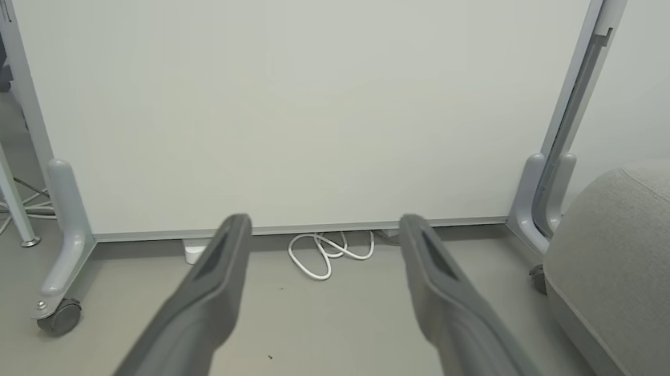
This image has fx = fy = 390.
The distance from the camera to the surface at [427, 157] is 807 mm.
The surface at [34, 176] lies at roughly 1116 mm from the camera.
The segment joining the surface at [629, 72] and the surface at [316, 255] has a length of 753 mm.
The surface at [316, 255] is at a depth of 876 mm.
The surface at [629, 72] sits 778 mm from the camera.
The surface at [203, 25] sits 626 mm from the camera.
